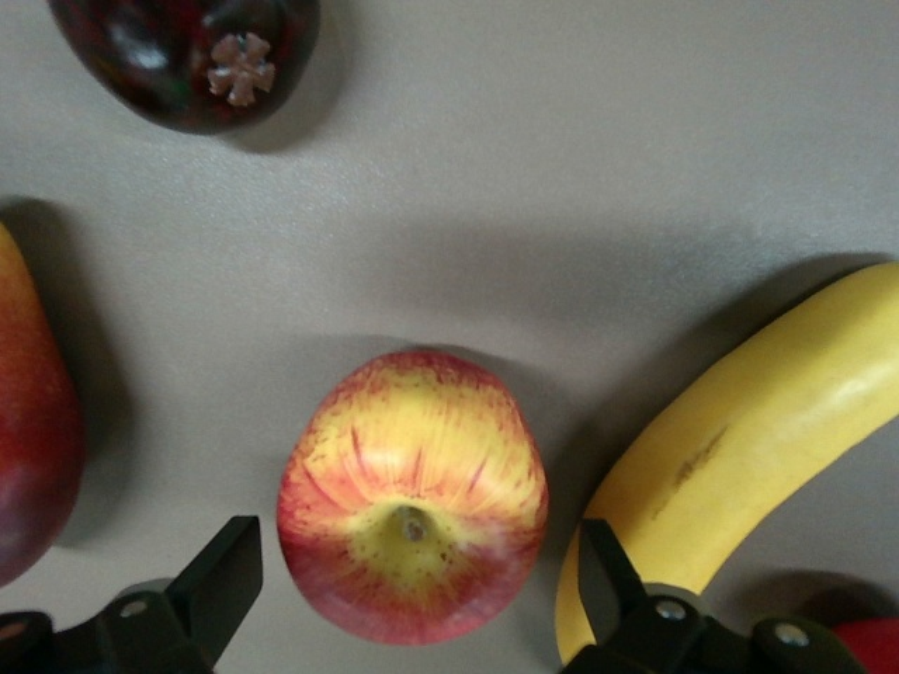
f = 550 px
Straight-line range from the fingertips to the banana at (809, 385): 4.7 inches.
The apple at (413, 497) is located 1.9 inches from the end effector's fingertips.
